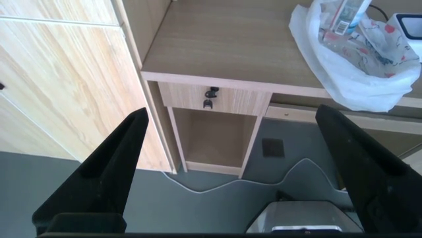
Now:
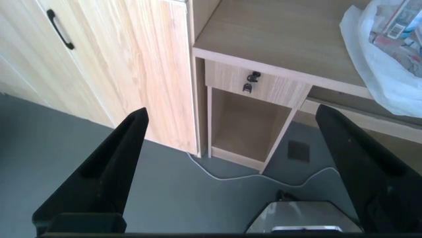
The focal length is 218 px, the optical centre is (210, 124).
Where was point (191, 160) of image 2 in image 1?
[167, 178]
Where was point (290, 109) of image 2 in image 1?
[255, 117]
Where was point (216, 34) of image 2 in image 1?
[165, 52]
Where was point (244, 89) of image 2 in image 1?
[204, 105]
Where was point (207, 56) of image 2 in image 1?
[158, 78]
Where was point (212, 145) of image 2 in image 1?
[186, 160]
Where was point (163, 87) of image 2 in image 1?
[119, 114]
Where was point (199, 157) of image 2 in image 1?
[175, 173]
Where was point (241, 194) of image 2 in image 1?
[224, 203]
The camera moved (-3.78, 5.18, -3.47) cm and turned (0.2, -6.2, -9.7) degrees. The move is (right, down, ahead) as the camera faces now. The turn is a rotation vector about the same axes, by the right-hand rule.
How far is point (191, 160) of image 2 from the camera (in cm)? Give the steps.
In image 1: (167, 178)
Lens distortion: small
With the camera's turn undone = (167, 178) rotated by (-0.2, 6.2, 9.7) degrees = (183, 172)
Parallax in y = 172 - 160 = 12 px
Pixels from centre = 172 - 124 = 48 px
Depth = (focal length * move down - pixels from centre * move ahead) / parallax = (218 * 5.18 - 48 * (-3.47)) / 12 = (1129.24 - (-166.56)) / 12 = 1295.8 / 12 = 108.0 cm
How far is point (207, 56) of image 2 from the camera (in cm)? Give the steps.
In image 1: (158, 78)
Lens distortion: small
With the camera's turn undone = (158, 78) rotated by (-0.2, 6.2, 9.7) degrees = (191, 74)
Parallax in y = 74 - 56 = 18 px
Pixels from centre = 74 - 124 = -50 px
Depth = (focal length * move down - pixels from centre * move ahead) / parallax = (218 * 5.18 - (-50) * (-3.47)) / 18 = (1129.24 - 173.5) / 18 = 955.74 / 18 = 53.1 cm
